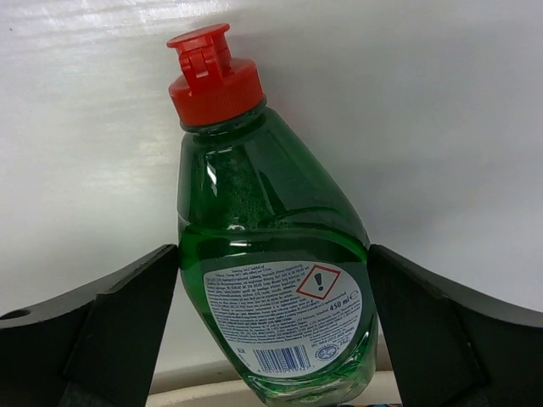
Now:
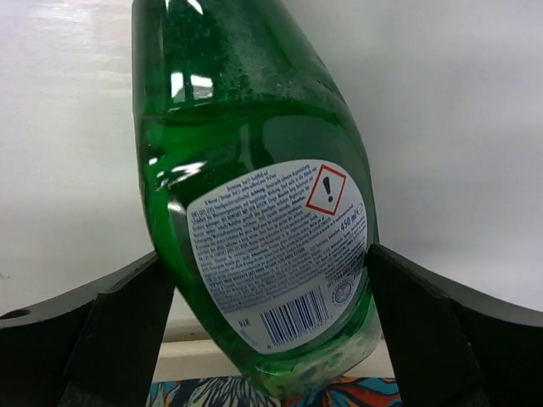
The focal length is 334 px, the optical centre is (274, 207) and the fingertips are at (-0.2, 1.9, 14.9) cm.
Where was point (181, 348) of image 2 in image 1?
[211, 389]
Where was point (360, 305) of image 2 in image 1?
[347, 361]
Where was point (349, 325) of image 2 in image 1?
[333, 374]
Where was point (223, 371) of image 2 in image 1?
out of view
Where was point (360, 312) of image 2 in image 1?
[347, 365]
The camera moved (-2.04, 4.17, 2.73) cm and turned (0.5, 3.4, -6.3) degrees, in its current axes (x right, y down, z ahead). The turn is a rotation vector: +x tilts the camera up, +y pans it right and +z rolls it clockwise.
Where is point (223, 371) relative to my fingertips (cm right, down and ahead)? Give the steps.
In image 1: out of view, so can't triangulate
Depth by eye ≈ 19.5 cm
Right of the camera = (x - centre x) * depth / focal length = (223 - 274) * 19.5 / 334 = -3.0 cm
Down from the camera = (y - centre y) * depth / focal length = (371 - 207) * 19.5 / 334 = 9.6 cm
Offset = (right, down, depth) - fingertips = (-3.0, 9.6, 19.5) - (-0.2, 1.9, 14.9) = (-2.8, 7.7, 4.6) cm
Between the fingers? no
